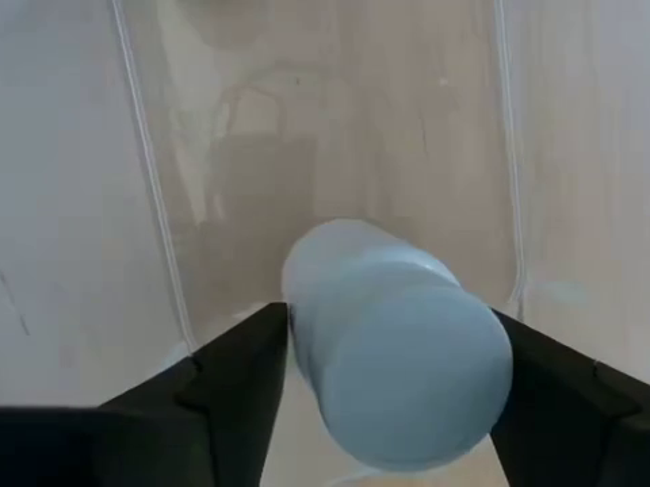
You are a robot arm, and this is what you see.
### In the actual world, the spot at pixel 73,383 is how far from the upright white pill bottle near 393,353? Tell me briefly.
roughly 0.121 m

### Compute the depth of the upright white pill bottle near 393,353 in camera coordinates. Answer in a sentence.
Its depth is about 0.082 m.

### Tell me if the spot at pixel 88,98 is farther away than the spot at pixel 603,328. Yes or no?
No.

